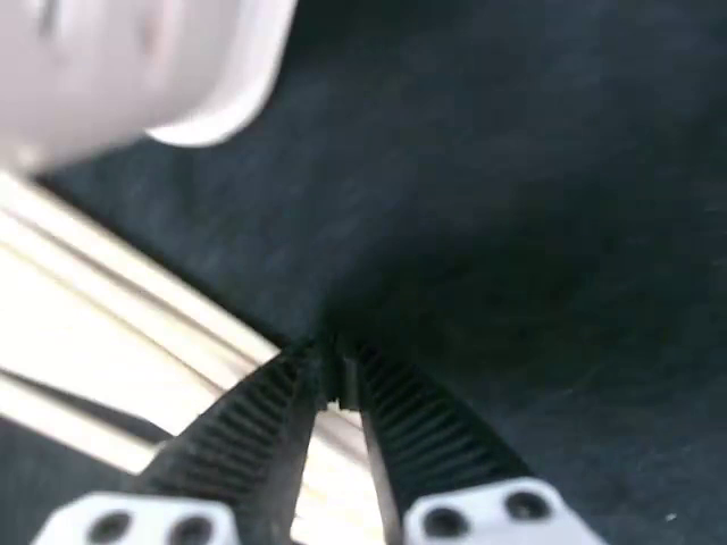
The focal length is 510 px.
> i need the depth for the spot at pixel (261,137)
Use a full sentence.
The camera sees the spot at pixel (261,137) at a depth of 10.9 cm.
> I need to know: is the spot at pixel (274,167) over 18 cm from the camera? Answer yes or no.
no
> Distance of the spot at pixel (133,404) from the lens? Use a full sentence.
The z-distance from the camera to the spot at pixel (133,404) is 13.4 cm.
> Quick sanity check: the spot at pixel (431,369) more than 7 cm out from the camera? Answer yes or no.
yes
